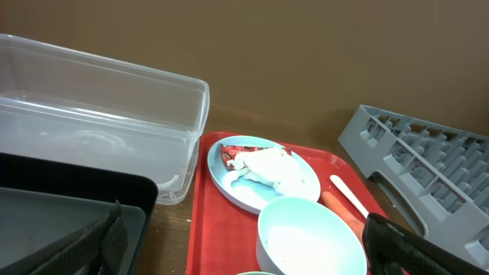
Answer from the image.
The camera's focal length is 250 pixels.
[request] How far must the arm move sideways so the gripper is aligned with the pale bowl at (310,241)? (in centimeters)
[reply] right: 7.8 centimeters
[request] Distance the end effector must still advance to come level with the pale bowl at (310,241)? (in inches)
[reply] 5.5 inches
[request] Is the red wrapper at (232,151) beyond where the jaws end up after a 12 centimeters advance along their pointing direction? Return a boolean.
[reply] true
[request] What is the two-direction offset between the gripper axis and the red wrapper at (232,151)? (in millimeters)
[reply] left: 21 millimeters, down: 132 millimeters
